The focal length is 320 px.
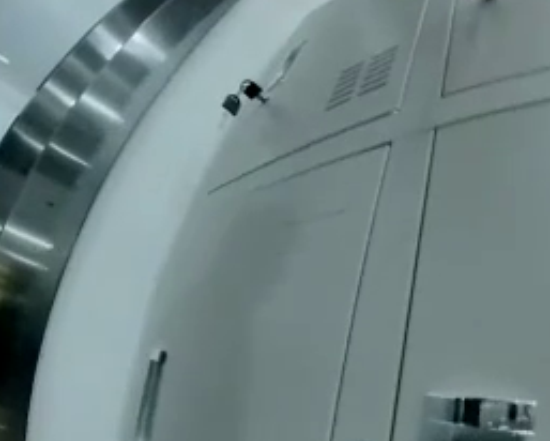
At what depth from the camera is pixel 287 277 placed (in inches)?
8.39

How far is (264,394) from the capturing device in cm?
17.8

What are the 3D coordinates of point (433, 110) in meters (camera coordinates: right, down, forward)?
(0.096, -0.076, 0.192)

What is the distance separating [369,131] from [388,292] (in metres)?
0.132

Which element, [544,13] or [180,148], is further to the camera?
[180,148]

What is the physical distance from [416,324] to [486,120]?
0.122 meters

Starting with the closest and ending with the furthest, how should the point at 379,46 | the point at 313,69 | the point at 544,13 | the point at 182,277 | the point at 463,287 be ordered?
the point at 463,287, the point at 544,13, the point at 379,46, the point at 182,277, the point at 313,69

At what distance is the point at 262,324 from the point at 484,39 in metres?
0.257

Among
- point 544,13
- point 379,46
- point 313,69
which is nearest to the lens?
point 544,13

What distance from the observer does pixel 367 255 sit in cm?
16.9

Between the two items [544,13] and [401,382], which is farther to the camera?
[544,13]

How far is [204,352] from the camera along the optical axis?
25.2 centimetres

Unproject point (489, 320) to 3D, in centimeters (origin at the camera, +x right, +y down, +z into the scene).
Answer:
(7.9, 3.7, 10.0)

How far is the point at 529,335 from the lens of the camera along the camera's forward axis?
84 millimetres

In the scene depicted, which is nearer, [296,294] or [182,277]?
[296,294]

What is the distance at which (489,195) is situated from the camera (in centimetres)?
12.8

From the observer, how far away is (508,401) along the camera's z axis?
0.260 ft

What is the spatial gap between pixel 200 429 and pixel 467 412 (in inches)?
7.54

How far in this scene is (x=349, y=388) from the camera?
0.135 meters

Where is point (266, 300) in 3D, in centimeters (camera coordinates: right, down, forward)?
(-0.7, 5.2, 21.9)

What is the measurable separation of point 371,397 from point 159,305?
0.985ft

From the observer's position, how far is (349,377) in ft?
0.452

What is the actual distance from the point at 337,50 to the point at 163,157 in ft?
0.828
